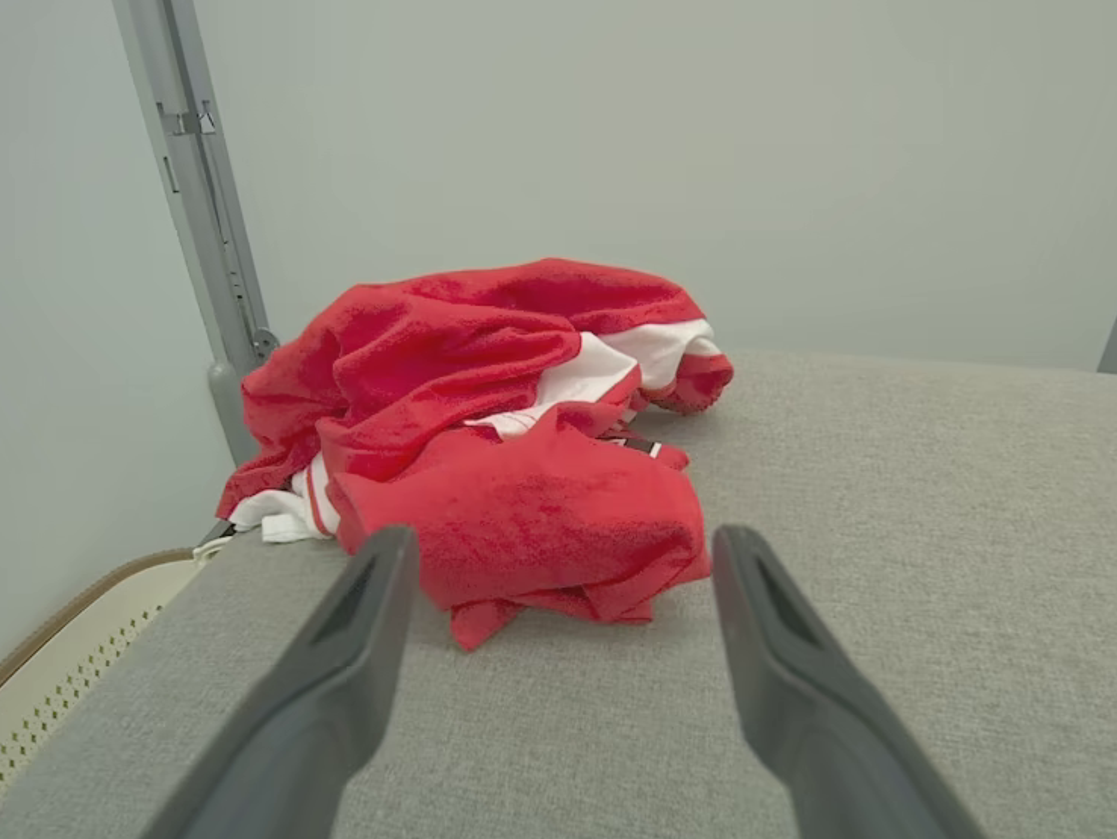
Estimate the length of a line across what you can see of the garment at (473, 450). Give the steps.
Actual span ≈ 16.0 cm
Edges: (452, 627), (496, 270)
Apparent span = √((496 − 452)² + (627 − 270)²) = 360 px
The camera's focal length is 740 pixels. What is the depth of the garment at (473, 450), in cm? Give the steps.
Distance from the camera = focal length × actual span ÷ apparent span = 740 × 16.0 ÷ 360 = 32.9 cm
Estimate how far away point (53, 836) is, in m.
0.250
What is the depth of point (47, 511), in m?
0.624
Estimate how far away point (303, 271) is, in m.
0.919
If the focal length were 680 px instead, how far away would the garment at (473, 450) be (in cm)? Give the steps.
Distance from the camera = focal length × actual span ÷ apparent span = 680 × 16.0 ÷ 360 = 30.2 cm
